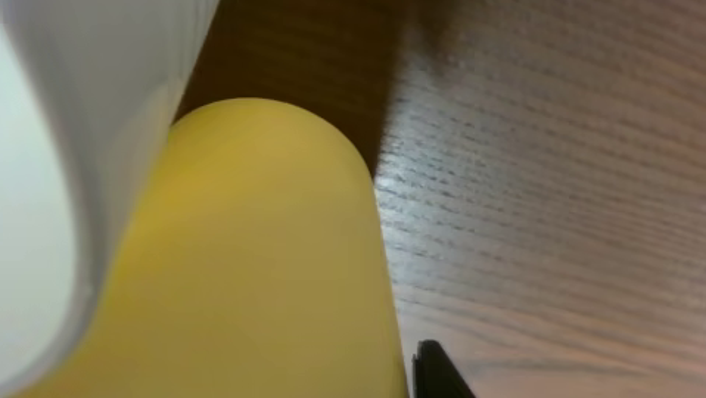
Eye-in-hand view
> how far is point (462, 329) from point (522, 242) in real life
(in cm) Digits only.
4.7
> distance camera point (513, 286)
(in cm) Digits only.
15.8
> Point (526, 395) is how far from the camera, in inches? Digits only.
8.0
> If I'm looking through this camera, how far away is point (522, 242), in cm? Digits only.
14.5
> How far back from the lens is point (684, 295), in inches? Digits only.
6.2
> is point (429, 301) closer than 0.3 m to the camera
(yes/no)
Yes.
